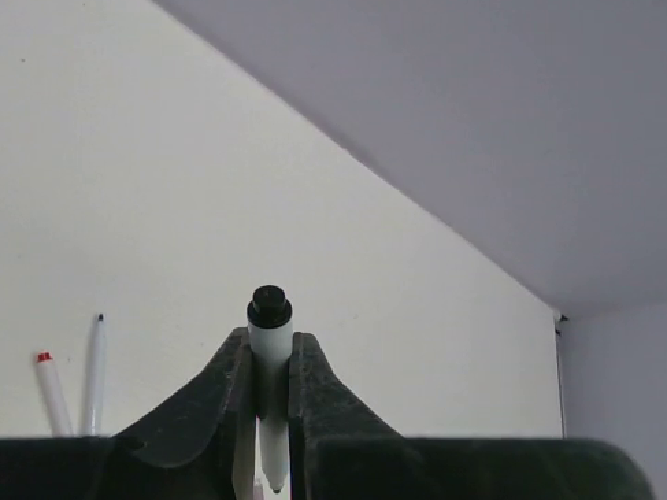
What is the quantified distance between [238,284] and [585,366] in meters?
0.673

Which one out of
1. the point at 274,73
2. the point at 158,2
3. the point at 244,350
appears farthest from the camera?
the point at 274,73

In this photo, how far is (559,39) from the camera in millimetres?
478

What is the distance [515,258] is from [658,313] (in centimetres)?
26.6

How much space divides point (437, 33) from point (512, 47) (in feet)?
0.220

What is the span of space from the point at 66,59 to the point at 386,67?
0.283 metres

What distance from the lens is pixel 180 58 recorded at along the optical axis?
1.607ft

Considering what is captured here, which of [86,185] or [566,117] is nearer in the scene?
[86,185]

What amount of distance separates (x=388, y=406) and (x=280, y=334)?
458 mm

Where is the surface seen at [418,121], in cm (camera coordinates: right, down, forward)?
(8.8, -13.4, 57.8)

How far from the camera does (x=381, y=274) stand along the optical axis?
1.978ft

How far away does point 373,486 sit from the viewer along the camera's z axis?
0.104ft

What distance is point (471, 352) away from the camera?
68.6 centimetres

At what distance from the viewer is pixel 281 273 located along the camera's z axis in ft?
1.633

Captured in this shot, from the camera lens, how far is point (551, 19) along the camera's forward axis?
46.4cm

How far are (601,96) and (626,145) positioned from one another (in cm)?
8.0

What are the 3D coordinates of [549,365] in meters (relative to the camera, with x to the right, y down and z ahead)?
(0.332, 0.178, 0.836)

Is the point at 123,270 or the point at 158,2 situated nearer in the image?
the point at 123,270

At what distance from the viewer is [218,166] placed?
48.2 cm

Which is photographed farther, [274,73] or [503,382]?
[503,382]

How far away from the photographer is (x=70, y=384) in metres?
0.335

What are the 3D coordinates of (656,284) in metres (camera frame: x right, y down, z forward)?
(0.463, 0.050, 0.795)

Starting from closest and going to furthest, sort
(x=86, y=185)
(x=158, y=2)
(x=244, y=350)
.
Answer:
(x=244, y=350), (x=86, y=185), (x=158, y=2)
